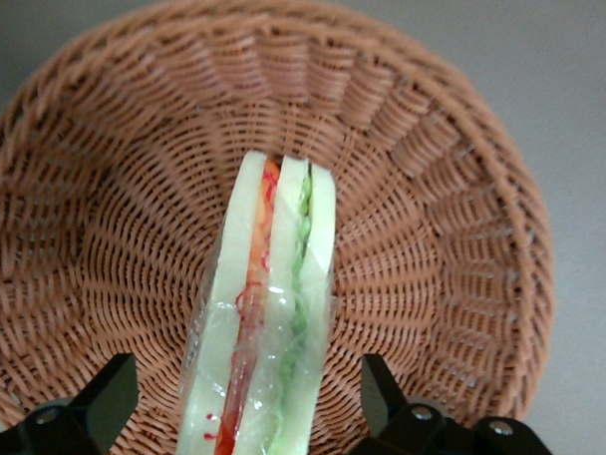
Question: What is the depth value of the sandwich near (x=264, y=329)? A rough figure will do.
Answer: The camera is 16 cm from the sandwich near (x=264, y=329).

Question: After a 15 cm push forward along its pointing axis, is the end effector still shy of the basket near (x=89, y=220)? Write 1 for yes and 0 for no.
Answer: 0

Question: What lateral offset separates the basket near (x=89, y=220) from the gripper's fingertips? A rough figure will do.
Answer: 11 cm to the left or so.

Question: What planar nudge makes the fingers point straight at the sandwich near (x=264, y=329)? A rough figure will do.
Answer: Move the gripper 0 cm to the right and 2 cm up.

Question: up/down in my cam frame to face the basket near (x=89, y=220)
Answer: Camera frame says up.

